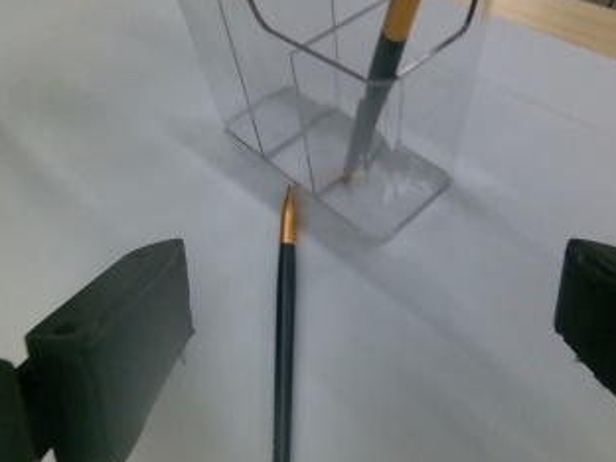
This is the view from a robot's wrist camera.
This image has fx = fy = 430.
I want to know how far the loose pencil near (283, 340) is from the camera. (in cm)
around 16.6 cm
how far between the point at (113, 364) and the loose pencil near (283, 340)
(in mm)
around 103 mm
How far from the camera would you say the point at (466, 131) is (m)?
around 0.231 m
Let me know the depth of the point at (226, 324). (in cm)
around 17.9 cm
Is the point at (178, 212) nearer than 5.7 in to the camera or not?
no
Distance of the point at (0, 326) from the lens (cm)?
around 19.1 cm
